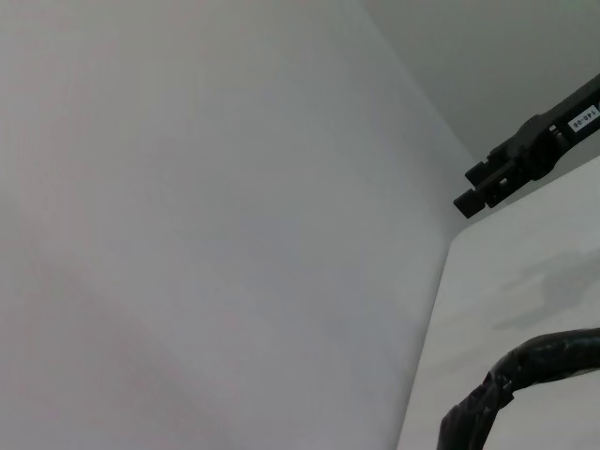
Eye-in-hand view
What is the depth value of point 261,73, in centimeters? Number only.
61.2
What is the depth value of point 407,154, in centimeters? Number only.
81.0
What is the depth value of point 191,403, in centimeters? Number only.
37.9
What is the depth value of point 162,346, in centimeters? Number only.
38.1
